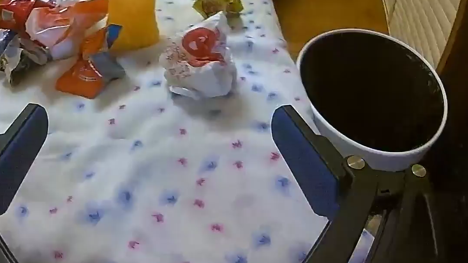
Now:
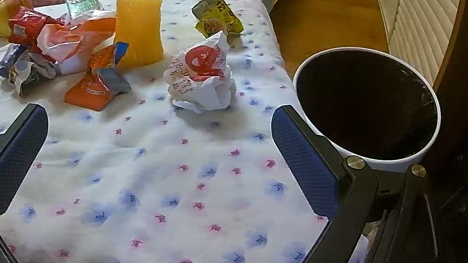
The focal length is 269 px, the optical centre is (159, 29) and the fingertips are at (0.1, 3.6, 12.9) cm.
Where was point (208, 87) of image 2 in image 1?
[208, 73]
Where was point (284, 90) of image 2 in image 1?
[288, 75]
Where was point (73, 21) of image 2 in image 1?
[63, 3]
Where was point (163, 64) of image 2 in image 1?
[159, 47]
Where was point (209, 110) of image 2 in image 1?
[209, 97]
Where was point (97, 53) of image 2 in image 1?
[89, 37]
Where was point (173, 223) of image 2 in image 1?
[171, 222]
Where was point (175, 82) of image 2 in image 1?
[172, 67]
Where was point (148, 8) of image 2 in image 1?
out of view
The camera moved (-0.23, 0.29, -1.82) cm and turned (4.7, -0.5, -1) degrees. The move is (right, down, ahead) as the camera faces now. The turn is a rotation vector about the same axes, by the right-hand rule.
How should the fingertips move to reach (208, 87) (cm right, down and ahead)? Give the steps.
Same point in image 1: (208, 73)
Lens distortion: small
With the camera's turn undone = (208, 73) rotated by (-4.7, 0.5, 1) degrees = (210, 97)
Parallax in y = 97 - 87 = 10 px
Pixels from centre = 97 - 29 = 68 px
Depth = (focal length · move down - pixels from centre · move ahead) / parallax = (269 · 0.29 - 68 · (-1.82)) / 10 = (78.01 - (-123.76)) / 10 = 201.77 / 10 = 20.2 cm
Right of the camera ≈ 3.9 cm
Down from the camera ≈ 4.5 cm
From the fingertips = (right, down, depth) - fingertips = (3.9, 4.5, 20.2) - (0.1, 3.6, 12.9) = (3.8, 0.9, 7.3) cm
If I closed now, would that point be between the fingertips? no
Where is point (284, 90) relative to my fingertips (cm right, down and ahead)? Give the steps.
Same point in image 1: (288, 75)
Lens distortion: too large to triangulate
Depth by eye ≈ 23.5 cm
Right of the camera ≈ 12.2 cm
Down from the camera ≈ 5.9 cm
From the fingertips = (right, down, depth) - fingertips = (12.2, 5.9, 23.5) - (0.1, 3.6, 12.9) = (12.1, 2.3, 10.6) cm
If I closed now, would that point be between the fingertips? no
